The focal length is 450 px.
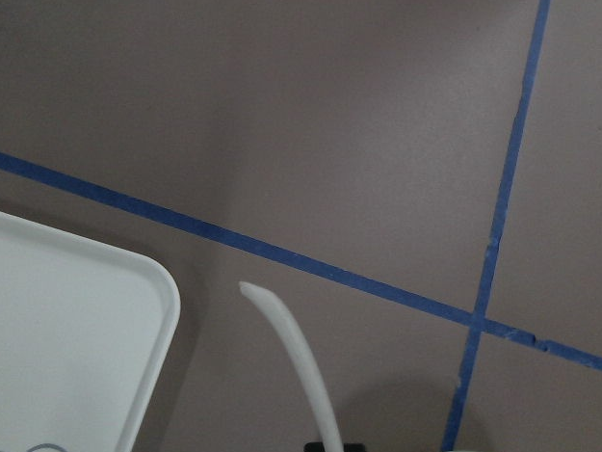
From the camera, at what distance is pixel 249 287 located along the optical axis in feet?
0.96

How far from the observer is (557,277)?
34.0 cm

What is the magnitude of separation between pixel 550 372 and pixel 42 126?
0.39 metres

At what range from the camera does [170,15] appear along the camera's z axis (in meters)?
0.31

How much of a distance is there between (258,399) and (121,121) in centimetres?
20.0

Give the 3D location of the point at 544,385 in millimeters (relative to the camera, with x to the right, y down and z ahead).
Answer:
(178, 116, 324)

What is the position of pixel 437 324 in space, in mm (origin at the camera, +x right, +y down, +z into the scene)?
(97, 69, 315)

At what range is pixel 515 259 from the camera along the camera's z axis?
335mm

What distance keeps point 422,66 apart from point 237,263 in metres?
0.21

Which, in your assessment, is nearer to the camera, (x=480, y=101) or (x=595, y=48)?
(x=480, y=101)

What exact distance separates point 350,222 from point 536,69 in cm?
20.9

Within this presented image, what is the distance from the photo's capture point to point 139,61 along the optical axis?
0.996ft

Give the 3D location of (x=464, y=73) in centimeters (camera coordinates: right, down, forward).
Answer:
(12.9, -12.0, 35.2)

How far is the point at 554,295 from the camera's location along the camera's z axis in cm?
33.7

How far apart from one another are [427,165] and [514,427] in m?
0.20

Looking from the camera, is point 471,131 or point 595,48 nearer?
point 471,131

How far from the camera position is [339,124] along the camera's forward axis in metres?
0.33

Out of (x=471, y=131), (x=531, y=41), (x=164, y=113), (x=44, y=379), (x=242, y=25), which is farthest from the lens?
(x=531, y=41)

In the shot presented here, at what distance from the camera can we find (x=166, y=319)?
27.6 cm

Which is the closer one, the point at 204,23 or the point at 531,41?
the point at 204,23

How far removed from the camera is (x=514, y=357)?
323 mm

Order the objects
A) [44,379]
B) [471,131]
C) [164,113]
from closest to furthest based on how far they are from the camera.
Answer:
[44,379] < [164,113] < [471,131]

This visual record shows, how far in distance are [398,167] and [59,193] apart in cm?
22.8
